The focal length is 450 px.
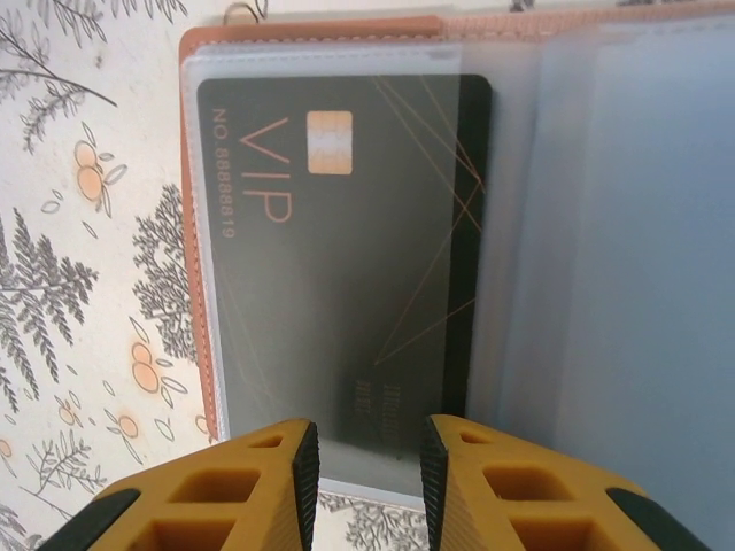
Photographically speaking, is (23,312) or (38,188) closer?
(38,188)

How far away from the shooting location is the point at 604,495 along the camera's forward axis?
6.2cm

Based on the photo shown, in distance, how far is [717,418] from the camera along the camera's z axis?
0.07 metres

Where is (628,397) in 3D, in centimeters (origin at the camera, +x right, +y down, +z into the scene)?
(4.5, 2.1, 7.7)

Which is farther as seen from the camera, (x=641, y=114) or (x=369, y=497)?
(x=369, y=497)

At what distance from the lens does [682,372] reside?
0.238 feet

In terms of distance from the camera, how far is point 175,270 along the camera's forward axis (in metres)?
0.12

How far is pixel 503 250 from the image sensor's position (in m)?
0.08

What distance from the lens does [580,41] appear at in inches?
2.81

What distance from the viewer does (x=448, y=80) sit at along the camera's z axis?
0.238 ft

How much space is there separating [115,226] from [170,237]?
0.02 m

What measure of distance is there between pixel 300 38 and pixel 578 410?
9.0 cm

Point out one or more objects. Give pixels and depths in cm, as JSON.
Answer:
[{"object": "dark VIP credit card", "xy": [345, 253], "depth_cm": 8.8}]

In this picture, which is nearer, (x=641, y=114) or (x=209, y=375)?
(x=641, y=114)

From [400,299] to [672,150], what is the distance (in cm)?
5.1

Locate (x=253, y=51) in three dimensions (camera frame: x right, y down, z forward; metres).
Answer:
(-0.021, -0.041, 0.083)

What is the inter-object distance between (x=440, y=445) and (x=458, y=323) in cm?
2.2

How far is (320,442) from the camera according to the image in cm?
10.7
